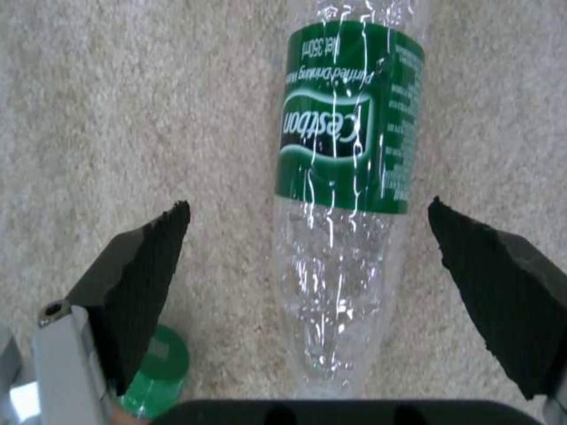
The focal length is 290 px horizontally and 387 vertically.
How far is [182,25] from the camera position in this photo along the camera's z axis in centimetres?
18.3

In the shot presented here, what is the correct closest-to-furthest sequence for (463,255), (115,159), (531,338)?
(531,338), (463,255), (115,159)

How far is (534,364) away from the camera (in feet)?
0.239

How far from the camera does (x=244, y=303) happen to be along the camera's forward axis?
0.186 metres

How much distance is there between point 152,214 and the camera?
194 mm

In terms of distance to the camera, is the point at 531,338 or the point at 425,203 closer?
the point at 531,338

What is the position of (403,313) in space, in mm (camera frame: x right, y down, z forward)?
(72, 44, 170)

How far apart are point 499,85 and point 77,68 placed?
0.861 ft

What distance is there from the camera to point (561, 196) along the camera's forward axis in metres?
0.149

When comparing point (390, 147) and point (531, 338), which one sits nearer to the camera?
point (531, 338)

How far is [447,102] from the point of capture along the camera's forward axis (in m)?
0.156

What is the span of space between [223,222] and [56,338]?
12.4 cm

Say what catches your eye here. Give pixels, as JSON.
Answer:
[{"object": "clear bottle", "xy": [345, 177]}]

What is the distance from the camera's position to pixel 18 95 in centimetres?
20.8

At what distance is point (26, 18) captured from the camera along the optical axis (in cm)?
20.3

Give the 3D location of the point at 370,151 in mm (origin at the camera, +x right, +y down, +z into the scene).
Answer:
(36, -20, 117)

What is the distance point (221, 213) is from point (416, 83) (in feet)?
0.401

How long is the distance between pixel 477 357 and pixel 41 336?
0.199 m
